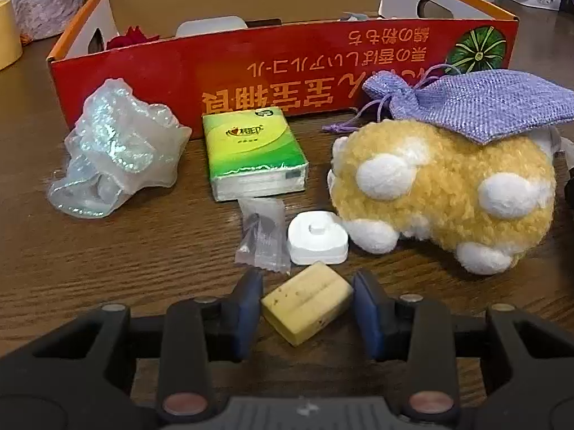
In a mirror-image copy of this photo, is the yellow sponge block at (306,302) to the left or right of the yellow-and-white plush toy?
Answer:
Right
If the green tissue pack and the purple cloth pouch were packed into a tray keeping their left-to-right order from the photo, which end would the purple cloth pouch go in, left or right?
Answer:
Right
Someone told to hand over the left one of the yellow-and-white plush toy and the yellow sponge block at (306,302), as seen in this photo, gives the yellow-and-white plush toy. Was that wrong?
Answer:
Yes
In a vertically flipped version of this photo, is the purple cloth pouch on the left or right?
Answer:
Right
